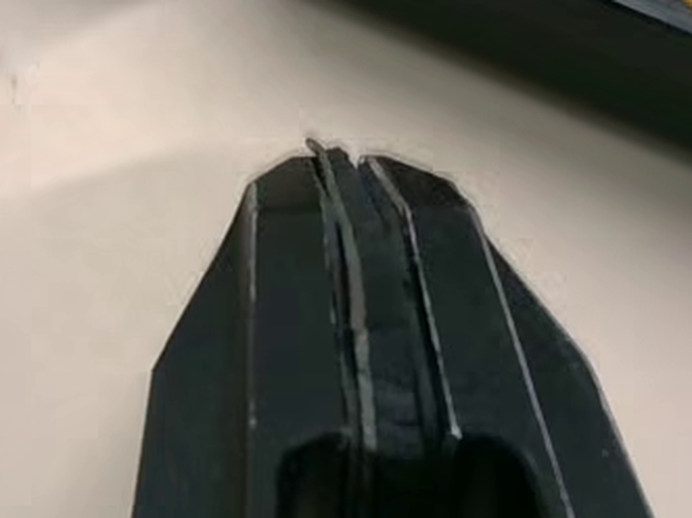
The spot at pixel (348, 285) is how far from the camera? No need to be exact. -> 7 cm
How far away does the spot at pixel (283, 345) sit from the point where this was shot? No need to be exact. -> 6 cm
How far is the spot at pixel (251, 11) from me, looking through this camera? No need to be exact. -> 13 cm
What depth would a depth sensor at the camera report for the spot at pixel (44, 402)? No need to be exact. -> 10 cm
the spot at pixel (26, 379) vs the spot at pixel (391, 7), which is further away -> the spot at pixel (391, 7)
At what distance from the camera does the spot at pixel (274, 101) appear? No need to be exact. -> 12 cm
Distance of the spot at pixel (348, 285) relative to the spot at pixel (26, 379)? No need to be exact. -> 6 cm
